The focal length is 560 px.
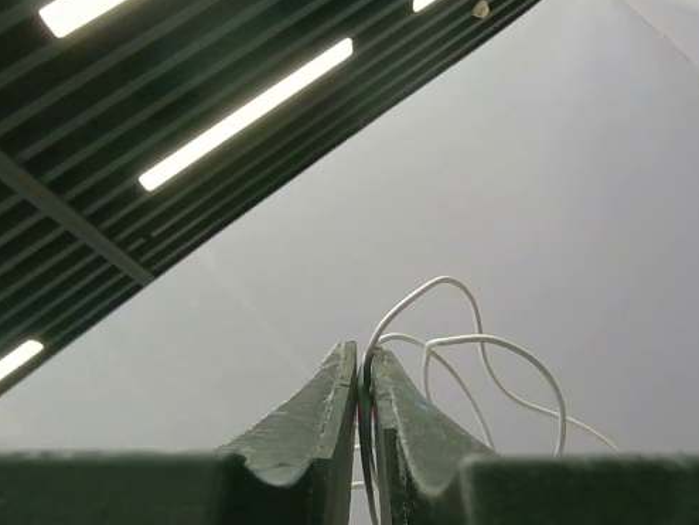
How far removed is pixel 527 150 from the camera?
864 millimetres

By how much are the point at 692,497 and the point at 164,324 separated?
0.813m

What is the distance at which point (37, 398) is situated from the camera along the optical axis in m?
0.761

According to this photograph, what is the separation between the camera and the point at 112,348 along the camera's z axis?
2.562 feet

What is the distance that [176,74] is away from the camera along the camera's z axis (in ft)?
7.132

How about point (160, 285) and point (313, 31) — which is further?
point (313, 31)

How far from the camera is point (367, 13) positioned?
2646 mm

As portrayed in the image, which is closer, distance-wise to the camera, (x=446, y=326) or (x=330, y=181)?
(x=446, y=326)

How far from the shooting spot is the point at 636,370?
75.1 centimetres

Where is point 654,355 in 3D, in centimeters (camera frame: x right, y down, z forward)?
(43.0, 13.1, 75.6)

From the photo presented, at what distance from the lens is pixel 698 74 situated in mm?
901

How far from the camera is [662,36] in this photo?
36.44 inches

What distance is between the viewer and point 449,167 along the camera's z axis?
0.858 m

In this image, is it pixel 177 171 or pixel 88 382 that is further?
pixel 177 171

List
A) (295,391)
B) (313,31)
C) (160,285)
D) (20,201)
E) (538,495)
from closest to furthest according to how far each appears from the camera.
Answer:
1. (538,495)
2. (295,391)
3. (160,285)
4. (20,201)
5. (313,31)

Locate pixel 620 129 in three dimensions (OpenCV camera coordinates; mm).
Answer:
(430, -210, 871)

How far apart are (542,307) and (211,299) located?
474 millimetres

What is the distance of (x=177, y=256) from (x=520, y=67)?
8.255 feet

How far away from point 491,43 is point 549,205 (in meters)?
0.303

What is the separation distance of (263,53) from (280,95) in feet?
0.792

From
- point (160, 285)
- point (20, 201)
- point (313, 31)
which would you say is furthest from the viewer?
point (313, 31)

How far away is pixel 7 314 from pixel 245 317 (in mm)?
2229

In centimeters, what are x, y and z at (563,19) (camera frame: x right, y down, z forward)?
(36.4, -41.2, 94.3)
